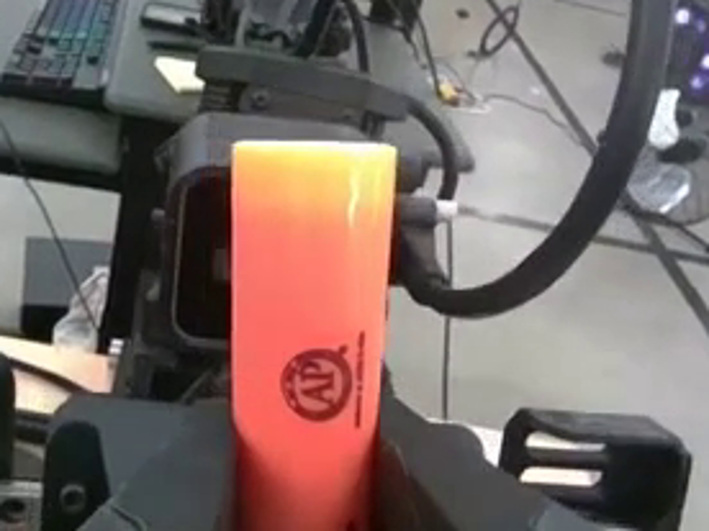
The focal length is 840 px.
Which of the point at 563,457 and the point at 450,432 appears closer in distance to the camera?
the point at 450,432

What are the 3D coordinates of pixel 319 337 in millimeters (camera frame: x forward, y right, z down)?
(89, -4, 8)

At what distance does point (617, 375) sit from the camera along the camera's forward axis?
2.606 m

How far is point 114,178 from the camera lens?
0.980 metres

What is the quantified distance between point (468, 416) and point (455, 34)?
9.229ft

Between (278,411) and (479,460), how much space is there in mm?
21

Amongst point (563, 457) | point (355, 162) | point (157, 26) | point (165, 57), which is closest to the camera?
point (355, 162)

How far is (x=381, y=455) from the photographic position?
0.094 meters

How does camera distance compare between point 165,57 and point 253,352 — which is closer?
point 253,352

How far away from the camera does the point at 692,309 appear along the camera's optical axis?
3.084 m

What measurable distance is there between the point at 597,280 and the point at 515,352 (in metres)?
0.659

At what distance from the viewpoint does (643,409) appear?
2.508 metres

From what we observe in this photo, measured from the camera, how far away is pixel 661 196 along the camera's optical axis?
136.58 inches

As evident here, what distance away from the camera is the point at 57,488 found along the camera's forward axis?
150 millimetres

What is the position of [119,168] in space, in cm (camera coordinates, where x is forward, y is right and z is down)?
(97.7, -28.3, -11.8)

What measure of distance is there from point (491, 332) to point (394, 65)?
1485 millimetres

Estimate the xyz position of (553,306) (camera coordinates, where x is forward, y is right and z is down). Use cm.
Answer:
(282.3, 62.5, 13.5)

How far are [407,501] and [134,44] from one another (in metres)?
1.066

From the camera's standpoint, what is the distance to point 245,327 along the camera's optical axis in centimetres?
9.0

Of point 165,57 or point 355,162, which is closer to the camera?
point 355,162

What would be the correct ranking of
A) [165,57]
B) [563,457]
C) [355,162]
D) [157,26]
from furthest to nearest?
[157,26] > [165,57] > [563,457] > [355,162]

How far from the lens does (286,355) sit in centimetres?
8.9

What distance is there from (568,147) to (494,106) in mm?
413
